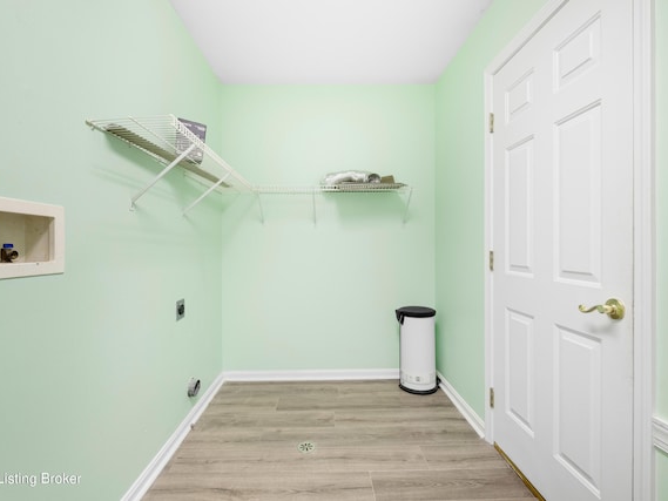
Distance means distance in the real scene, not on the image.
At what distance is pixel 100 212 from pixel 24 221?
0.25m

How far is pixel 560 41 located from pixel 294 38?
4.96 feet

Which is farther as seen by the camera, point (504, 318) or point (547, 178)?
point (504, 318)

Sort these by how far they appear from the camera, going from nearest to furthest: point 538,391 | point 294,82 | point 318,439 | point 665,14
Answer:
1. point 665,14
2. point 538,391
3. point 318,439
4. point 294,82

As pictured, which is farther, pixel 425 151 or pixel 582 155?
pixel 425 151

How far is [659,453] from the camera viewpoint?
0.90 m

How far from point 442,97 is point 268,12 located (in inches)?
57.0

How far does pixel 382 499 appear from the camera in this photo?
135 centimetres

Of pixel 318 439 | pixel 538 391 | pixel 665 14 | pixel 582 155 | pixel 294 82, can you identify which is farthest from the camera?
pixel 294 82

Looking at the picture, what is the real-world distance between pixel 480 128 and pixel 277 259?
1.77m

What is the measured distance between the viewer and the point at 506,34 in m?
1.57

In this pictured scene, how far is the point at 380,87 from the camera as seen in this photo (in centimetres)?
251

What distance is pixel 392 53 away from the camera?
212 centimetres

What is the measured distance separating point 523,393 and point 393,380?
1181mm

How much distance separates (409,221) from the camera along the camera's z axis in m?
2.53

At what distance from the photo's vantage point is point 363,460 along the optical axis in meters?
1.57

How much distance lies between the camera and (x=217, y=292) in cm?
237

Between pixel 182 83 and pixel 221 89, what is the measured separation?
796 millimetres

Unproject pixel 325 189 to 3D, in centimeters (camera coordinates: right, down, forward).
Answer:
(-7, -48, 228)

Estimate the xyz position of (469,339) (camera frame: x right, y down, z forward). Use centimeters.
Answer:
(90, 60, 198)

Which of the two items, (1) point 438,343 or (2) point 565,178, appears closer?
(2) point 565,178

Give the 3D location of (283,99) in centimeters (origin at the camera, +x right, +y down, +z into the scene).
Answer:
(-44, -131, 248)

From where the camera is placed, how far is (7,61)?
740 mm
